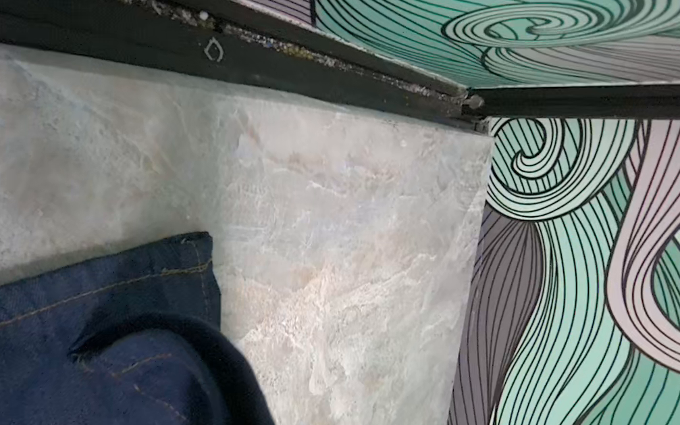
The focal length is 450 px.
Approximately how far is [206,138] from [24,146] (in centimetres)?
8.4

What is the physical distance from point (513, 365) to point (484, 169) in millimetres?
250

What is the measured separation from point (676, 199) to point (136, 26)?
55.2cm

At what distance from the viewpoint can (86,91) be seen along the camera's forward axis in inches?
6.70

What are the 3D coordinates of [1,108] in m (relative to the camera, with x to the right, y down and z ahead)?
(-0.116, -0.033, 0.146)

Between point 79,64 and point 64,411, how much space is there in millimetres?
128

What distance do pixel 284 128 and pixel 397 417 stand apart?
1.148 ft

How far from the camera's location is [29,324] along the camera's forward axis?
0.151 m

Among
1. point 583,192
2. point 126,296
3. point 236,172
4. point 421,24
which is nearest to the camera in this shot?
point 126,296

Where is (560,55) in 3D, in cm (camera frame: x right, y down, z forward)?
(17.8, -11.8, 42.7)

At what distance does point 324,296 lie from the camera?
13.06 inches

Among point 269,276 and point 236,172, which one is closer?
point 236,172

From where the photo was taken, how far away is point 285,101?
269 mm

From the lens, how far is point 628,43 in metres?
0.378

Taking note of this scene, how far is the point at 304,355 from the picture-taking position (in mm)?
319

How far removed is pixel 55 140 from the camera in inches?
6.37

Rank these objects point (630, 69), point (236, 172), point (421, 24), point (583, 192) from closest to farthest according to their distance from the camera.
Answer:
point (236, 172), point (421, 24), point (630, 69), point (583, 192)

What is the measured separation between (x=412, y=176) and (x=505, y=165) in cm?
24.9

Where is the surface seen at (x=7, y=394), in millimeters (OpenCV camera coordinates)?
(-122, 62, 144)

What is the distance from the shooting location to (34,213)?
0.157 m

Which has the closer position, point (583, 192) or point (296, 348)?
point (296, 348)

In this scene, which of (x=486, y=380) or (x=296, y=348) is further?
(x=486, y=380)

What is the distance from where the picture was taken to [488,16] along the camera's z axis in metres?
0.324
